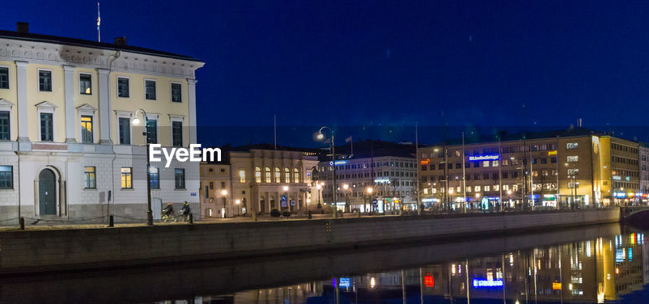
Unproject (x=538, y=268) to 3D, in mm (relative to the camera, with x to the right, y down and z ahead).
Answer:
(14238, 7753, 49108)

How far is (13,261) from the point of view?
132ft

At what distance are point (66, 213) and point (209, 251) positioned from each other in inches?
532

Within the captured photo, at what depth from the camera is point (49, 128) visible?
182ft

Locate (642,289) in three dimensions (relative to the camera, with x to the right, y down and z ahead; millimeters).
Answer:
(16191, 7054, 37883)

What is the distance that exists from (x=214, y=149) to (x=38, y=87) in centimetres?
2170

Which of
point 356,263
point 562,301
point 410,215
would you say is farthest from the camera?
point 410,215

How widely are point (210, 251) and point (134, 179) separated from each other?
13.2m

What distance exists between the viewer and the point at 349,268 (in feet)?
160

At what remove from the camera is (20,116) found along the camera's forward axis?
5366cm

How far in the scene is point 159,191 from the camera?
60663mm

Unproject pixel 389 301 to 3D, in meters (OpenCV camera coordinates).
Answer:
(2.93, 6.80, 32.97)

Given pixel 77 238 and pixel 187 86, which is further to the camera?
pixel 187 86

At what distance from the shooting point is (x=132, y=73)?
196 ft

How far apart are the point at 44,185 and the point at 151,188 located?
908cm

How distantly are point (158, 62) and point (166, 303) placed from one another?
110 feet

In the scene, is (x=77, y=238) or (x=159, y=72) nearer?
(x=77, y=238)

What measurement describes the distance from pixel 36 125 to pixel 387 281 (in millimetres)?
30429

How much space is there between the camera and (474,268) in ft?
159

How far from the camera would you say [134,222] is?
58.1m

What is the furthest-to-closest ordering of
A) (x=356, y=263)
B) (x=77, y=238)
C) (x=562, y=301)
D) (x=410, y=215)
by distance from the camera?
(x=410, y=215) → (x=356, y=263) → (x=77, y=238) → (x=562, y=301)

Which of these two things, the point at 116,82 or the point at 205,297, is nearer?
the point at 205,297

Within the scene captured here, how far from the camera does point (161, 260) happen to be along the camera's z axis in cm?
4623
